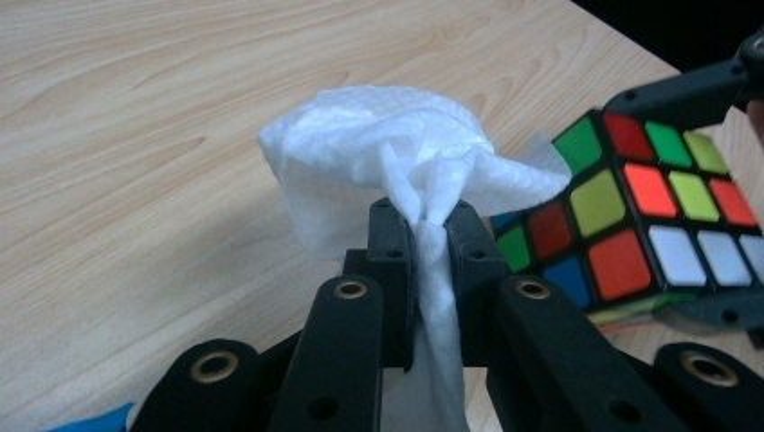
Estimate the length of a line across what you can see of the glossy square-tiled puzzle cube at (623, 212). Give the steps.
Real span ≈ 5.6 cm
Endpoints: (601, 112), (645, 311)
Span in pixels = sqrt((645 - 601)^2 + (311 - 112)^2) = 204 px
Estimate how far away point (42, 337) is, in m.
0.126
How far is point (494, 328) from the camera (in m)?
0.073
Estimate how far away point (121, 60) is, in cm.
20.3
